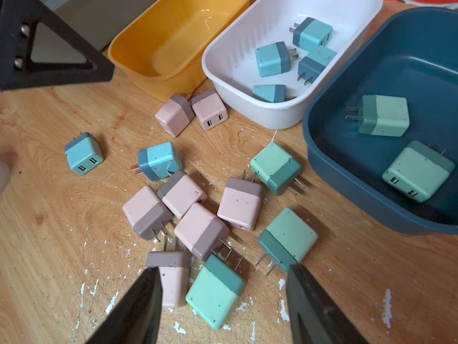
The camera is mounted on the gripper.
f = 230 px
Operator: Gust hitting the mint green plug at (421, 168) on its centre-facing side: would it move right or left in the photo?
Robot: right
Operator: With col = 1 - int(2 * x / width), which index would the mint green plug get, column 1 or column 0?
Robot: column 0
